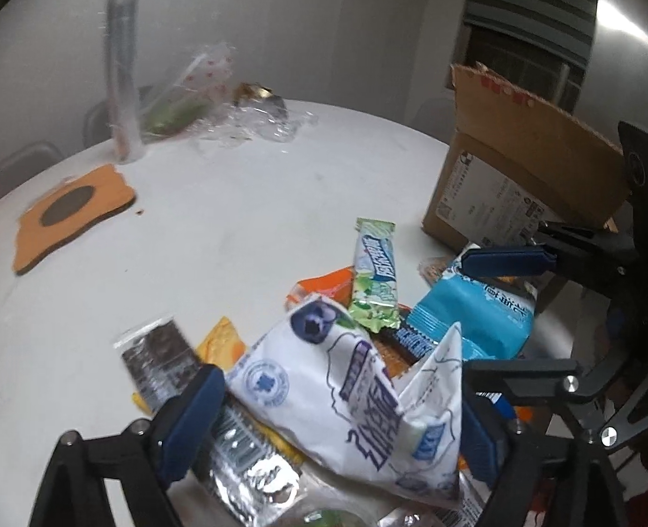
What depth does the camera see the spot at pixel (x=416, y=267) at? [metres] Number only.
0.245
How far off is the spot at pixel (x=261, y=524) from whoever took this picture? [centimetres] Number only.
8.3
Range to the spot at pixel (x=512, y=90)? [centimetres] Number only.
13.2
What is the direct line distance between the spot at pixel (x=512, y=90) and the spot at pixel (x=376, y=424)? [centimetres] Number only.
20.5
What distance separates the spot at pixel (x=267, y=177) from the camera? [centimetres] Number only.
33.9
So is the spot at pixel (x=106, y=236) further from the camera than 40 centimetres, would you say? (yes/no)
No.
